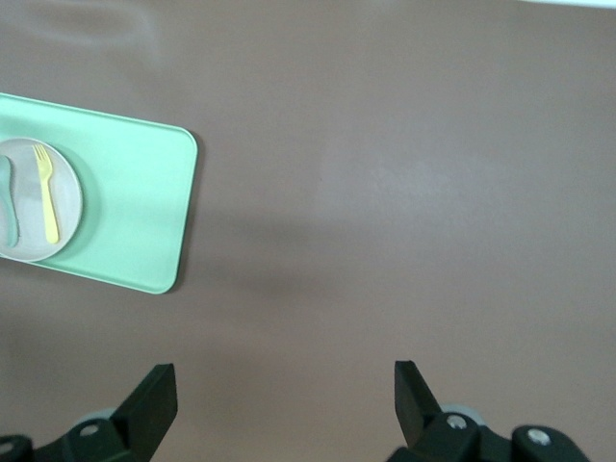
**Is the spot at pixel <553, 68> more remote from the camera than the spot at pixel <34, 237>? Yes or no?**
No

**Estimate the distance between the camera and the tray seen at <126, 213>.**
Maybe 60.1 cm.

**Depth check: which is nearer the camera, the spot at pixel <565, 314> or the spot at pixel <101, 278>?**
The spot at pixel <565, 314> is closest.

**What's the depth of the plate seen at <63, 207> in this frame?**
Roughly 59.9 cm.

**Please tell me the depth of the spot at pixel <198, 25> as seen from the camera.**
About 56.6 cm.

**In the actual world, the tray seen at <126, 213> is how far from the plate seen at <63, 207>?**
Somewhere around 10.4 cm.

